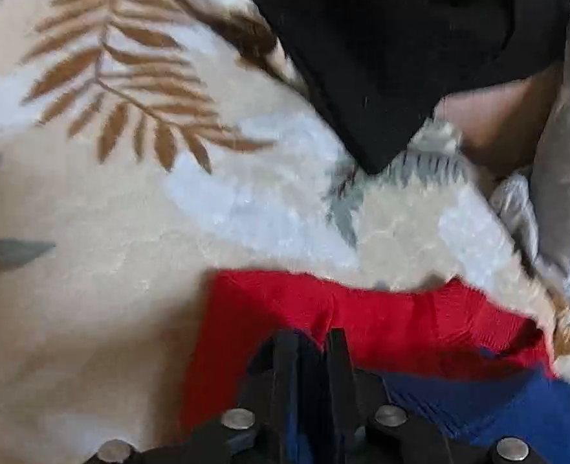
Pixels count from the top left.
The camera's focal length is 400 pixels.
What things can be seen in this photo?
A leaf-print fabric surface, a black cloth, a red and blue cloth, some grey fabric at the right edge and the dark gripper at the bottom.
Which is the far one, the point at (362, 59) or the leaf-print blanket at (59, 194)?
point at (362, 59)
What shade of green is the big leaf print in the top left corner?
It's brown, not green
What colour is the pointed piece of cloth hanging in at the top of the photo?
Black
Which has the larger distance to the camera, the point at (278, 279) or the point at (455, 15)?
point at (455, 15)
